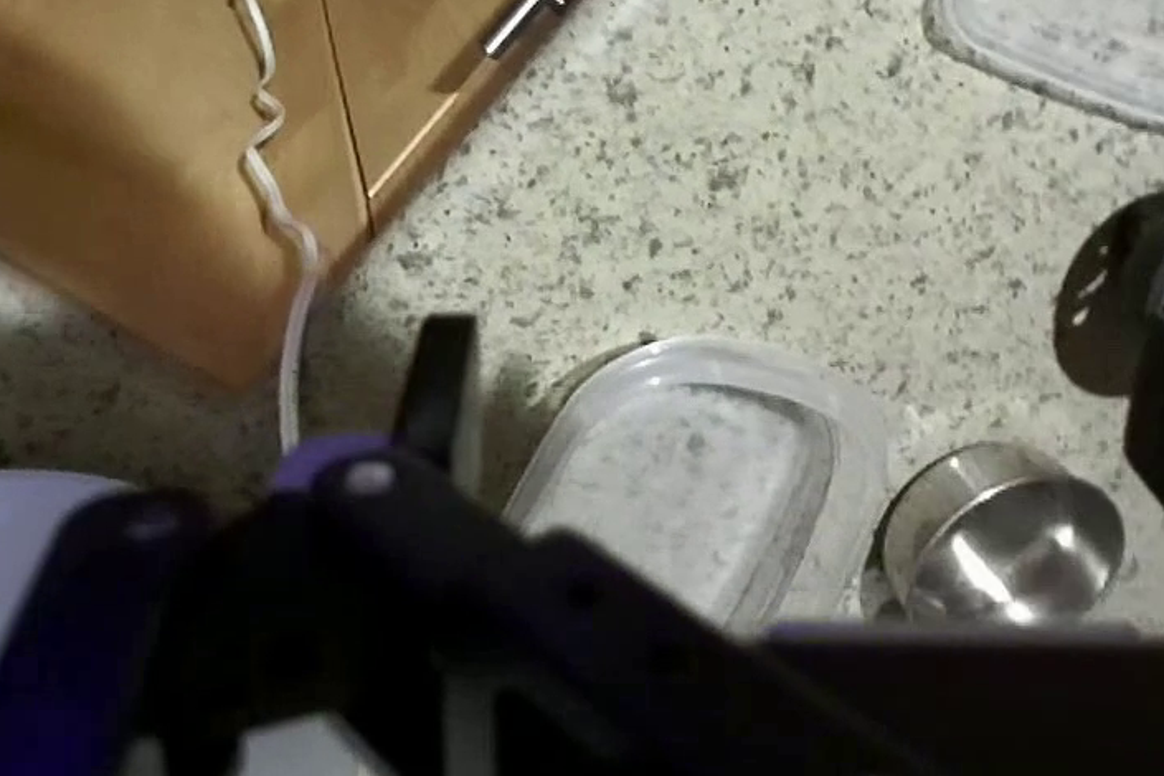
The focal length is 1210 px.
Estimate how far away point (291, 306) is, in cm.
51.8
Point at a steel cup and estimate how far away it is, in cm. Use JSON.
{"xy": [1006, 537], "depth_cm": 56.4}
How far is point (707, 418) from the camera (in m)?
0.54
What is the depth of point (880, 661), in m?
0.09
